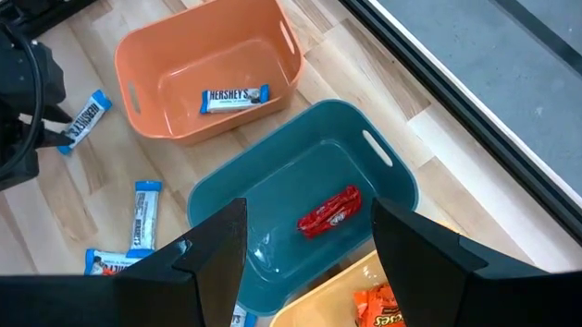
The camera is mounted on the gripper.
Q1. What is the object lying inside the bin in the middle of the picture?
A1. It is a candy in a shiny red wrapper.

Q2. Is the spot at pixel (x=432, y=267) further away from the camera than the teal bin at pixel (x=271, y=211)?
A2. No

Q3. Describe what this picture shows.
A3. A robot gripper is held over colored plastic bins and wrapped candies, some in the bins and some lying loose on a wood-patterned surface.

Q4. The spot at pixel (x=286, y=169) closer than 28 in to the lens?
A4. Yes

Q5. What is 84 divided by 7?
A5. It is 12.

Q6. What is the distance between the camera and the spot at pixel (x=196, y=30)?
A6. 15.0 in

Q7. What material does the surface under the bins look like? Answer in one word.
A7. Wood

